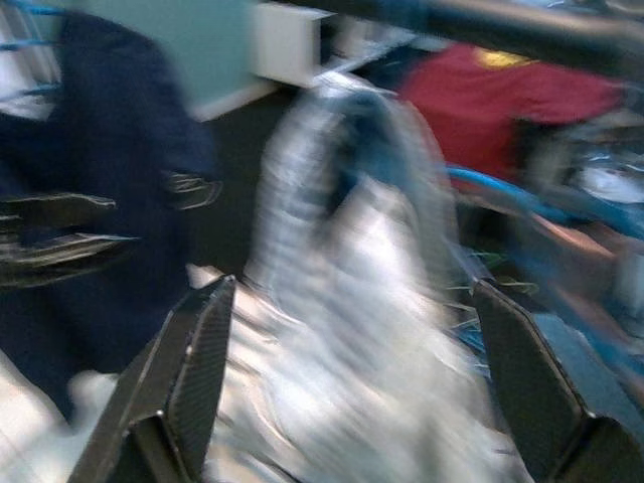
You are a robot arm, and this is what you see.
When you look at this photo, can you tell me which of the two, the point at 573,372 or the point at 217,364, is positioned farther away from the camera that took it?

the point at 217,364

What's the distance from my viewpoint to the point at 520,342? Measure in centimetres.

about 8.5 cm

How far away does the point at 550,344 sit from the point where this was shot? Measure in centimetres.

about 7.7 cm

Quick check: how far is the point at 203,425 from the point at 130,439? Measure in centimetres.

about 2.0 cm

From the camera, how far is the point at 203,425? Measure in centimetres.

about 8.1 cm

Could you estimate how far the point at 130,439 is from the camera? Measure in centimetres.

about 6.4 cm

How far back from the lens is the point at 568,346? Measure in centimetres.

about 7.5 cm

